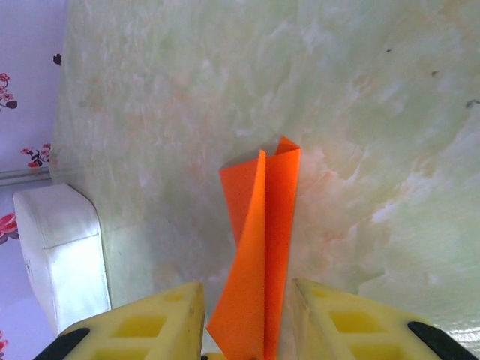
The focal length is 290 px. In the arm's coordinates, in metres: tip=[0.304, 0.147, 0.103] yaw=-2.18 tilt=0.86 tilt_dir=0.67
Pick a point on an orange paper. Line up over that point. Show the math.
Orange paper: pixel (258, 247)
Going straight down, the gripper lands at: (376, 222)
Offset right in the image ≈ -0.047 m
Offset up in the image ≈ -0.017 m
Image right, in the arm's axes = (cos(yaw), sin(yaw)) = (cos(-2.18), sin(-2.18)) = (-0.572, -0.820)
Image up, in the arm's axes = (-sin(yaw), cos(yaw)) = (0.820, -0.572)
Move = offset right × image right + offset up × image up = -0.047 × (-0.572, -0.820) + (-0.017) × (0.820, -0.572) = (0.013, 0.048) m
Target = tip + move = (0.304, 0.147) + (0.013, 0.048) = (0.317, 0.195) m
Distance to move = √(0.013² + 0.048²) = 0.050 m
Lined up already (within 0.02 m)? 0.050 ≥ 0.02, so no
